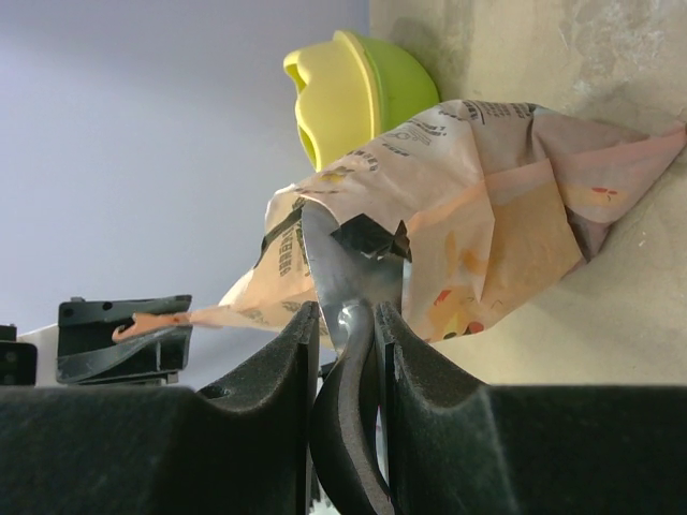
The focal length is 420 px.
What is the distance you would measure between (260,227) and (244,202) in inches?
2.45

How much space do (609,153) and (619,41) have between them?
76 millimetres

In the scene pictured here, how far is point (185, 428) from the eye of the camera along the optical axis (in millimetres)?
33

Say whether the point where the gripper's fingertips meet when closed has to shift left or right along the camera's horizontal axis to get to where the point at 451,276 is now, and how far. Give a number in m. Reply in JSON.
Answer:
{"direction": "right", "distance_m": 0.057}

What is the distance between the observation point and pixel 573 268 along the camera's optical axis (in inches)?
11.01

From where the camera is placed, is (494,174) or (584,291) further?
(584,291)

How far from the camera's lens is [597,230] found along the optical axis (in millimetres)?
252

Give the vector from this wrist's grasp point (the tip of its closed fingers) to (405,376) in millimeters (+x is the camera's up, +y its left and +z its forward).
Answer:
(-6, -12, -69)

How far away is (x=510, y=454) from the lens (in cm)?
3.1

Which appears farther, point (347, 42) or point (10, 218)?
point (10, 218)

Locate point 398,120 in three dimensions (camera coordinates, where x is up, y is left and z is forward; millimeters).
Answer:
(156, -53, 460)

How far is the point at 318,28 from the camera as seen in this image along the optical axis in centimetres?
76.3

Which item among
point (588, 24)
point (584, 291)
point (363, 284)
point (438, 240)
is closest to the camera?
point (363, 284)

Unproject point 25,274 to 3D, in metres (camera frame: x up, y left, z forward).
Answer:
(-0.022, 0.641, 0.820)

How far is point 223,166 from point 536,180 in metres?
0.696

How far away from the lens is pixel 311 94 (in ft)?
1.534

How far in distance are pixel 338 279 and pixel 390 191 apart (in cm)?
5.9

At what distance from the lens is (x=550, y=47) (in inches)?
11.76

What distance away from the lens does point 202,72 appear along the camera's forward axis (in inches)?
29.69

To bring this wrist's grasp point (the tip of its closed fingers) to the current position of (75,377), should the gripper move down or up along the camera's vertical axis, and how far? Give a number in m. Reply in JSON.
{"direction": "down", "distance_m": 0.078}

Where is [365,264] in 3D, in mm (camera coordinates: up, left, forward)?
(-1, -6, 177)

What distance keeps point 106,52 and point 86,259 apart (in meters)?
0.389

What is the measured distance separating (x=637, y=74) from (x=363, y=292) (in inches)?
8.03

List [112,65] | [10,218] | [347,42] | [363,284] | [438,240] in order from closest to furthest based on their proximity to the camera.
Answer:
1. [363,284]
2. [438,240]
3. [347,42]
4. [112,65]
5. [10,218]

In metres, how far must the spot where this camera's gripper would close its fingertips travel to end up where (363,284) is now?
0.026

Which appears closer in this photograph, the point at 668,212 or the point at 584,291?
the point at 668,212

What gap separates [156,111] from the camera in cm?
76.2
